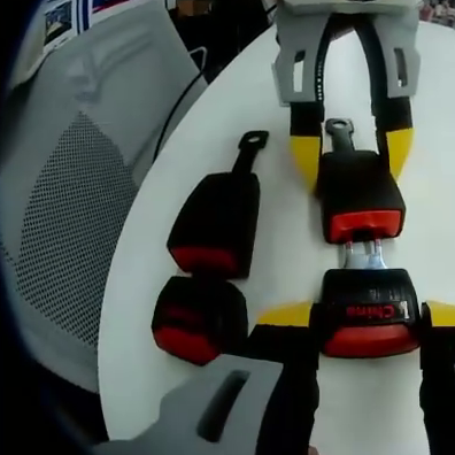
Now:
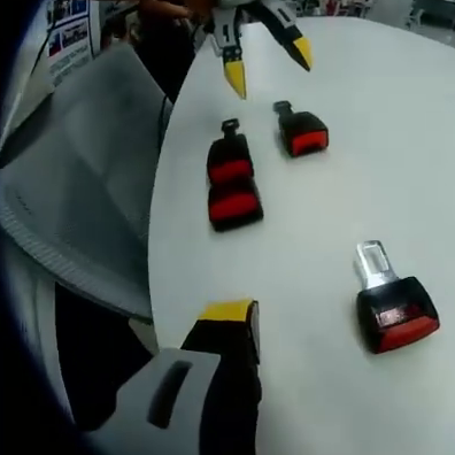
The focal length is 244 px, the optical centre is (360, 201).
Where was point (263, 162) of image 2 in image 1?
[275, 234]
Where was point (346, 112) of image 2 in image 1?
[435, 157]
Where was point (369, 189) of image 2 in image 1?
hidden
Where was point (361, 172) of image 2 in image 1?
[440, 300]
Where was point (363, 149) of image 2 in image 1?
[453, 244]
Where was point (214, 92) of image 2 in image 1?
[255, 84]
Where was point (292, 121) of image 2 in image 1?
[339, 171]
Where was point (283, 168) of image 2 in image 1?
[304, 258]
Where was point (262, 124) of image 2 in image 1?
hidden
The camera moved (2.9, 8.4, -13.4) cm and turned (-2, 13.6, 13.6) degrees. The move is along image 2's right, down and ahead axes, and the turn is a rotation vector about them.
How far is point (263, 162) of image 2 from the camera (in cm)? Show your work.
Same point in image 1: (275, 234)
Lens distortion: too large to triangulate
Estimated depth ≈ 28.1 cm
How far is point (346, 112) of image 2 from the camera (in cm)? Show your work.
Same point in image 1: (435, 157)
Lens distortion: too large to triangulate
Estimated depth ≈ 38.2 cm
